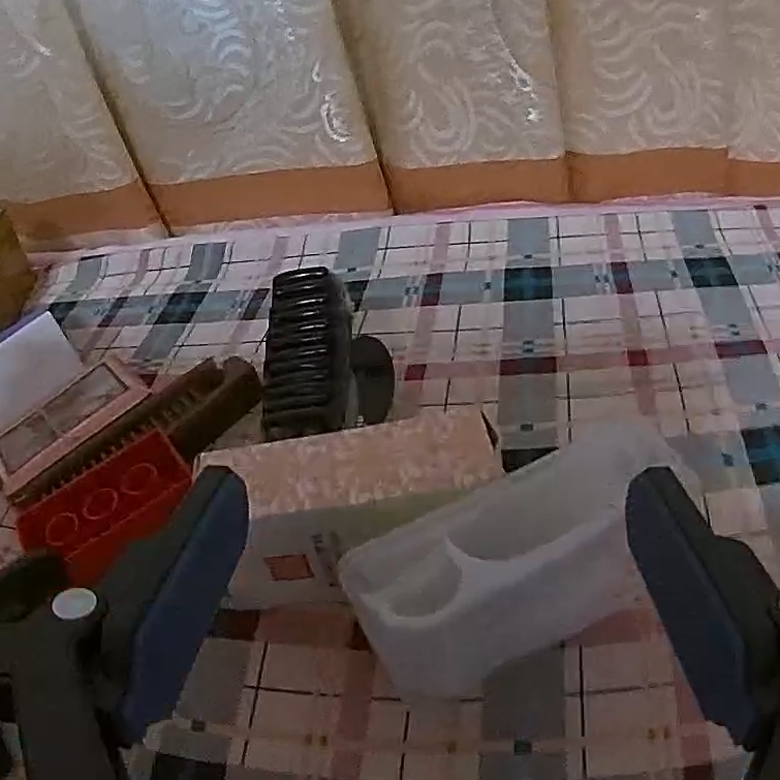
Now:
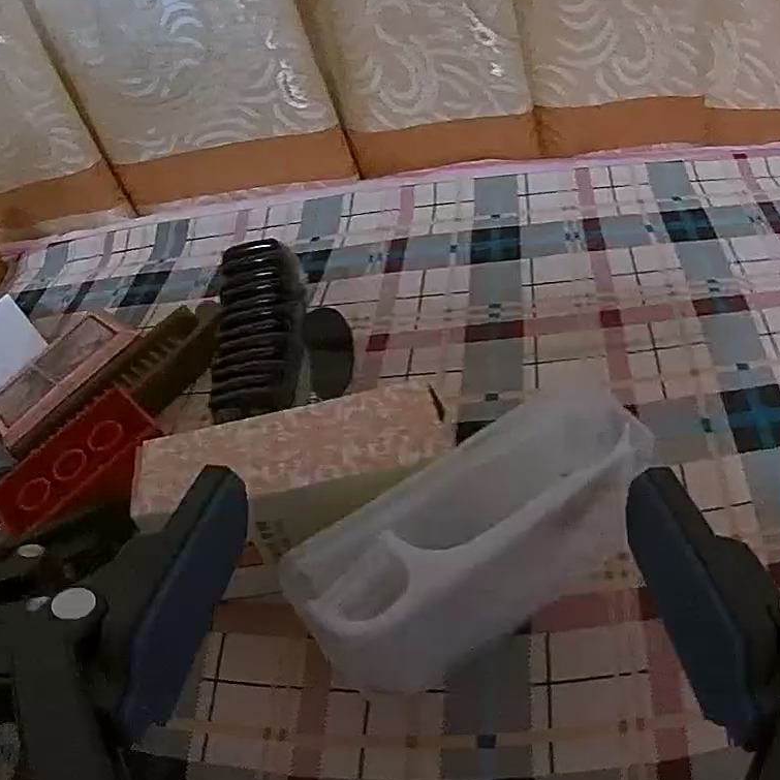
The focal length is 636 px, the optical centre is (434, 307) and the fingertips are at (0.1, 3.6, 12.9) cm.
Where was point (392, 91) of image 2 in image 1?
[431, 129]
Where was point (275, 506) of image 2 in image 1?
[331, 519]
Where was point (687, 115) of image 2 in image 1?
[711, 166]
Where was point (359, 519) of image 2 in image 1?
[422, 532]
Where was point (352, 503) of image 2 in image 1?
[408, 515]
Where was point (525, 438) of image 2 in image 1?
[575, 465]
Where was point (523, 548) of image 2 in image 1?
[570, 563]
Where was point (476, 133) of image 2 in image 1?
[510, 175]
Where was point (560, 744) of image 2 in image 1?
[592, 750]
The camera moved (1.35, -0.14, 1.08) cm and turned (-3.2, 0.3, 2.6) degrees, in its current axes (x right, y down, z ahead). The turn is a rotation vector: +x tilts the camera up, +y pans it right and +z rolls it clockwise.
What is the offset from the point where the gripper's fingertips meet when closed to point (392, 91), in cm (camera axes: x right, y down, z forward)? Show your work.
In image 1: (431, 129)
Lens distortion: too large to triangulate
Depth by eye ≈ 30.8 cm
Right of the camera ≈ -2.1 cm
Down from the camera ≈ -10.9 cm
Offset = (right, down, depth) - fingertips = (-2.1, -10.9, 30.8) - (0.1, 3.6, 12.9) = (-2.2, -14.5, 17.9) cm
Is that point where the fingertips would close? no
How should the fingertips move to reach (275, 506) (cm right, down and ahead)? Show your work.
In image 1: (331, 519)
Lens distortion: too large to triangulate
Depth by eye ≈ 13.6 cm
Right of the camera ≈ -3.6 cm
Down from the camera ≈ 4.5 cm
Offset = (right, down, depth) - fingertips = (-3.6, 4.5, 13.6) - (0.1, 3.6, 12.9) = (-3.7, 0.9, 0.7) cm
Is that point where the fingertips would close? maybe
